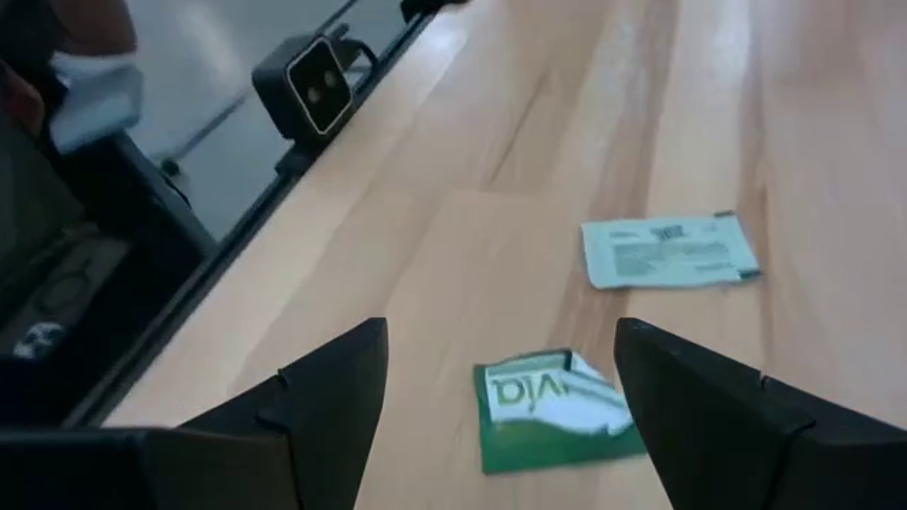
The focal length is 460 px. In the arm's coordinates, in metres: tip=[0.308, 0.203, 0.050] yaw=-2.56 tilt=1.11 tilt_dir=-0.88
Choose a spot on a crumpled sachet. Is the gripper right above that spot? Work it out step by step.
Crumpled sachet: at (557, 411)
Spot straight below the gripper: (523, 428)
Offset right in the picture ~ 0.012 m
Offset up in the picture ~ 0.005 m
Picture right, in the arm's axes = (cos(yaw), sin(yaw)) = (cos(-2.56), sin(-2.56)) = (-0.836, -0.549)
Picture up, in the arm's axes = (-sin(yaw), cos(yaw)) = (0.549, -0.836)
Move = offset right * picture right + offset up * picture up = 0.012 * (-0.836, -0.549) + 0.005 * (0.549, -0.836) = (-0.007, -0.011) m
Target = tip + move = (0.308, 0.203) + (-0.007, -0.011) = (0.301, 0.192) m
Distance to move = sqrt((-0.007)**2 + (-0.011)**2) = 0.013 m
Lined up (within 0.02 m)? 0.013 < 0.02, so yes
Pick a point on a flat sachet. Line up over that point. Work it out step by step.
Flat sachet: at (668, 248)
Spot straight below the gripper: (523, 428)
Offset right in the picture ~ 0.065 m
Offset up in the picture ~ 0.068 m
Picture right, in the arm's axes = (cos(yaw), sin(yaw)) = (cos(-2.56), sin(-2.56)) = (-0.836, -0.549)
Picture up, in the arm's axes = (-sin(yaw), cos(yaw)) = (0.549, -0.836)
Move = offset right * picture right + offset up * picture up = 0.065 * (-0.836, -0.549) + 0.068 * (0.549, -0.836) = (-0.017, -0.093) m
Target = tip + move = (0.308, 0.203) + (-0.017, -0.093) = (0.291, 0.110) m
Distance to move = sqrt((-0.017)**2 + (-0.093)**2) = 0.095 m
Lined up to begin with (within 0.02 m)? 0.095 >= 0.02, so no
